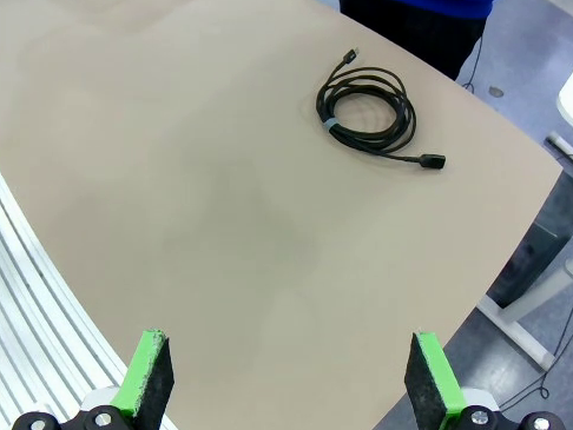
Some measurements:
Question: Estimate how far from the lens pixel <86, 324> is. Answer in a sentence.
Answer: The depth is 56.1 cm.

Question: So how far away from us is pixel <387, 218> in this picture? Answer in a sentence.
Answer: It's 48.5 cm away.

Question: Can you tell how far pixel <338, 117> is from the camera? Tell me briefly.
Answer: Roughly 56.1 cm from the viewpoint.

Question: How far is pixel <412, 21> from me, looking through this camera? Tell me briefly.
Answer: About 82.2 cm from the camera.

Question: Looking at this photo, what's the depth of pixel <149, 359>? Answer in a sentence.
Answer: It's 11.3 cm away.

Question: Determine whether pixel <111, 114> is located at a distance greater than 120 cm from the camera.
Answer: no

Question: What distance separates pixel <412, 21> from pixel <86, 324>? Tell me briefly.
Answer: Around 84.0 cm.

